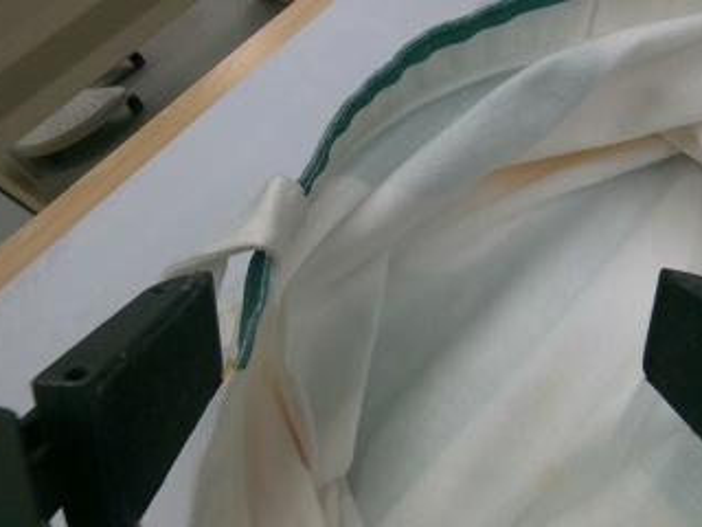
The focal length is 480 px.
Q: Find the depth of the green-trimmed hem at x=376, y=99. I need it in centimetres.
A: Depth: 16.8 cm.
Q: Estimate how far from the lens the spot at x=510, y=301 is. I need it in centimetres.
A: Roughly 21.7 cm.
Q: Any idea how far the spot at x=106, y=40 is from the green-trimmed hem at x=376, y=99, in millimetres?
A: approx 1344 mm
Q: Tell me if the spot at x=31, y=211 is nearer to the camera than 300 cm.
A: yes
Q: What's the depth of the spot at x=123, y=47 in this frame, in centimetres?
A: That's 127.4 cm.
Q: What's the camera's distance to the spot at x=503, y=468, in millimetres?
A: Maybe 180 mm.
